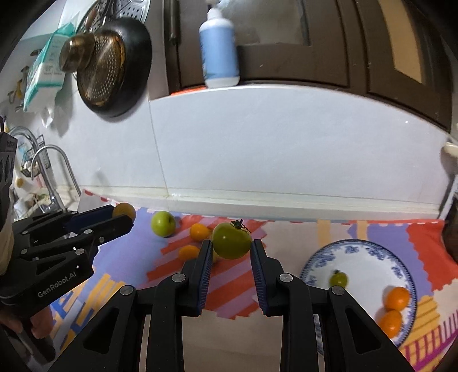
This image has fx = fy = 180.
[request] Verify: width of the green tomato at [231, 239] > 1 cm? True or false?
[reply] true
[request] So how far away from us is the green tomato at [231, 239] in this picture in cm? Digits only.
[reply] 11.2
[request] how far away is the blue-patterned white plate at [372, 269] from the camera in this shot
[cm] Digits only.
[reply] 19.6
